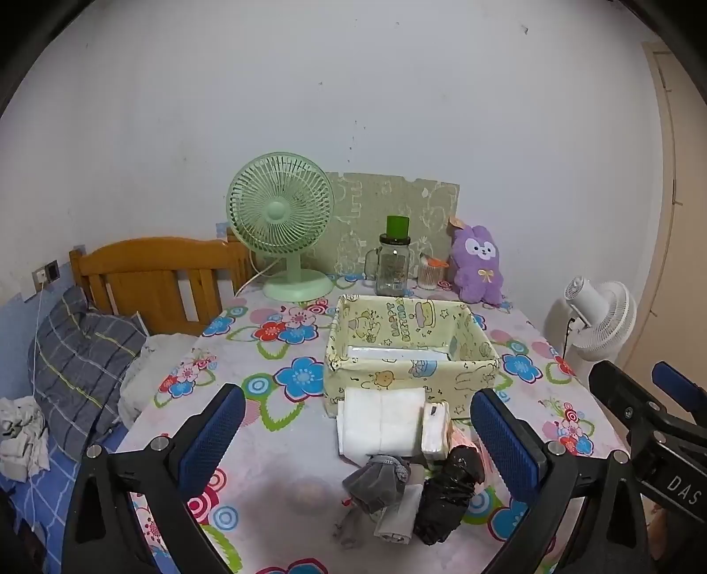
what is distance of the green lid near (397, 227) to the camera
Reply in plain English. It's roughly 58 cm from the lens.
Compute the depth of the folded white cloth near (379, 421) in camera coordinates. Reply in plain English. Depth: 25 cm.
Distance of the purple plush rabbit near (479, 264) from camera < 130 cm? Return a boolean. True
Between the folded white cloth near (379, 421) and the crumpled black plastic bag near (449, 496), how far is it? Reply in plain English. Around 10 cm.
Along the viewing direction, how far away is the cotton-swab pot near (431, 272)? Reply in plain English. That's 67 cm.
